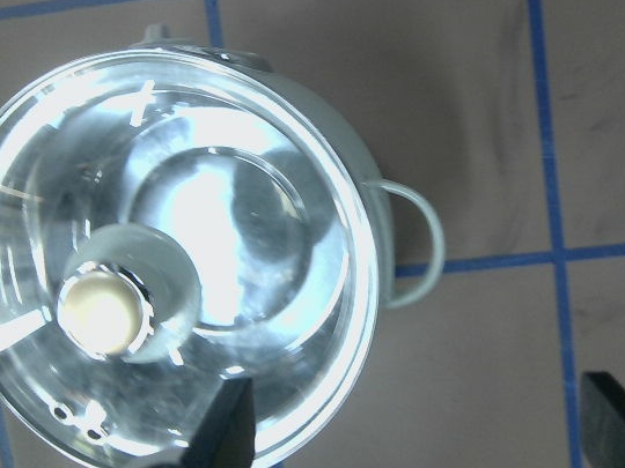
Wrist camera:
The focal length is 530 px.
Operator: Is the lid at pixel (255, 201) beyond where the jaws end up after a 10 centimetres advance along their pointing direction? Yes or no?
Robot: yes
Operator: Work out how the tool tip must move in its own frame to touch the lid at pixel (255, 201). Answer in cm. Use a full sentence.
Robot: The fingertips will meet the lid at pixel (255, 201) after a gripper-frame move of 9.6 centimetres left, 3.0 centimetres up and 22.2 centimetres forward.
